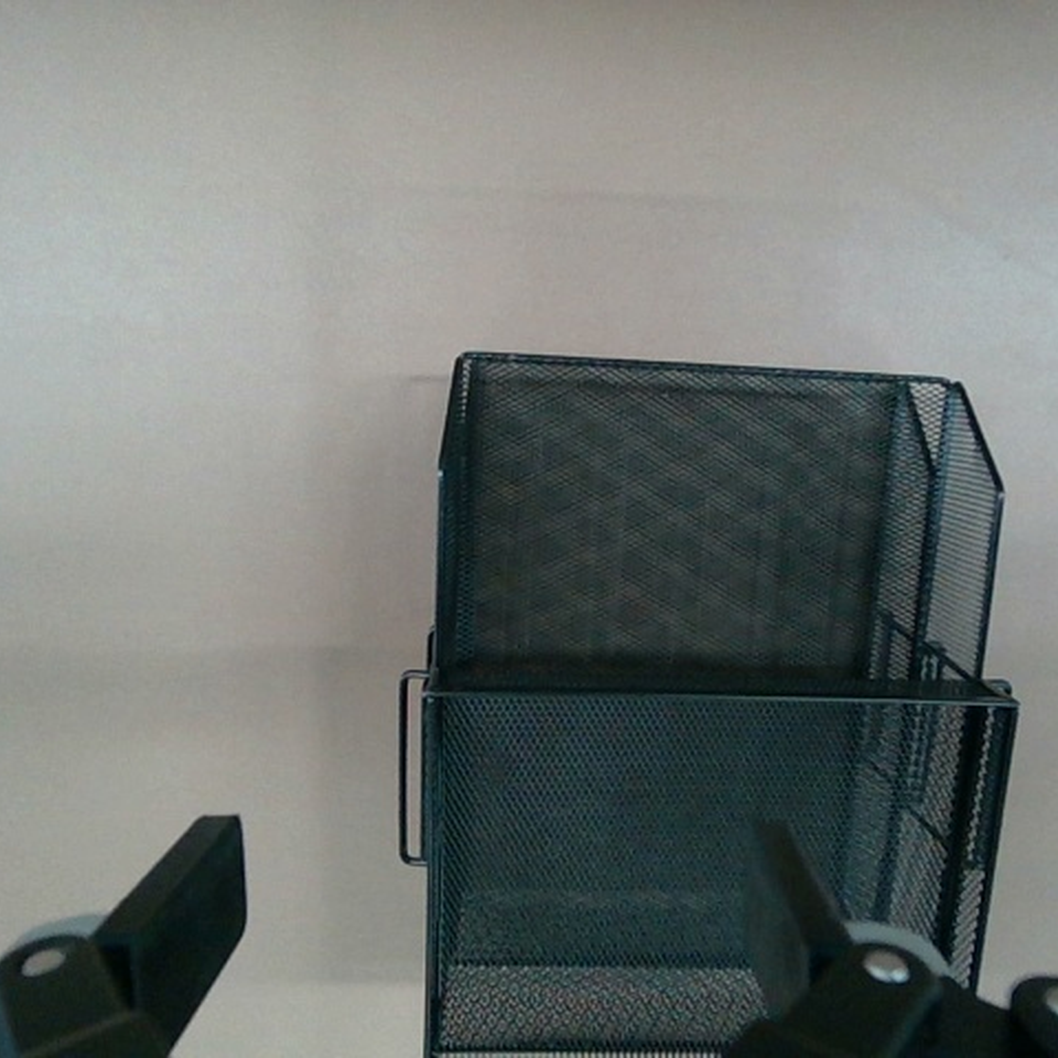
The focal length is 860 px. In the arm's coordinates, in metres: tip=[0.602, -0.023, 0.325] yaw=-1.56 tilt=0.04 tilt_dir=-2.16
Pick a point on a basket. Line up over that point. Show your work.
Basket: pixel (708, 375)
Where the gripper would land: (514, 559)
Error right in the picture ~ 0.109 m
Error up in the picture ~ 0.101 m
Picture right, in the arm's axes = (cos(yaw), sin(yaw)) = (cos(-1.56), sin(-1.56)) = (0.011, -1.000)
Picture up, in the arm's axes = (-sin(yaw), cos(yaw)) = (1.000, 0.011)
Move = error right * picture right + error up * picture up = 0.109 * (0.011, -1.000) + 0.101 * (1.000, 0.011) = (0.102, -0.108) m
Goal = tip + move = (0.602, -0.023) + (0.102, -0.108) = (0.704, -0.131) m
Length of the move = sqrt(0.102**2 + (-0.108)**2) = 0.149 m
Already lined up (within 0.02 m)? 0.149 >= 0.02, so no
